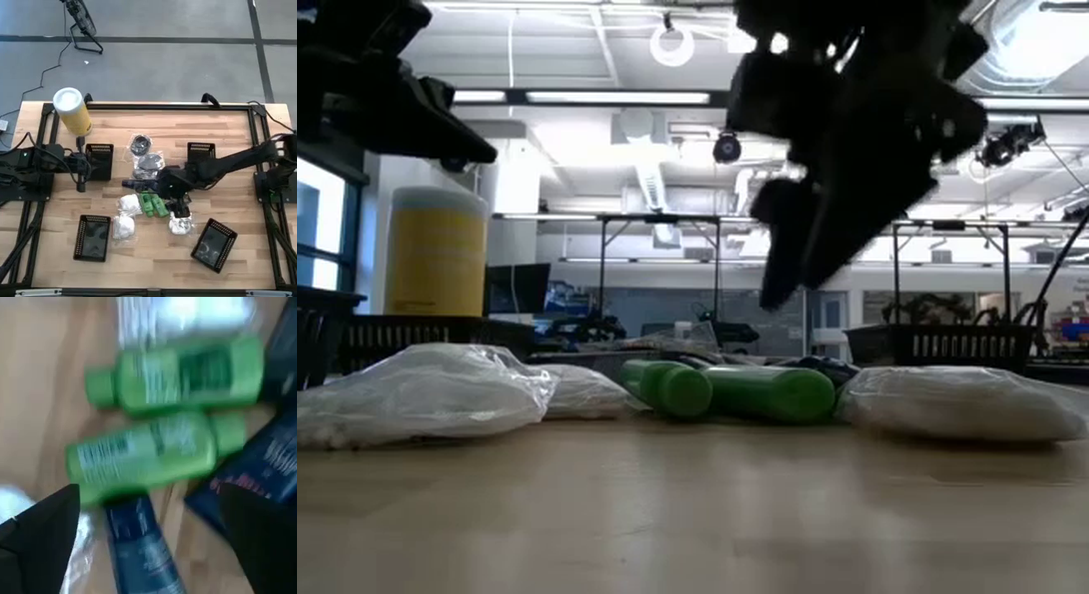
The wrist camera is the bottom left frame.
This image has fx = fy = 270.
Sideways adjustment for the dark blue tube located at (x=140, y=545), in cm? 0.4 centimetres to the left
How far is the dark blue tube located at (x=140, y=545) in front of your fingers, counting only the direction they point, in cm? around 1.8 centimetres
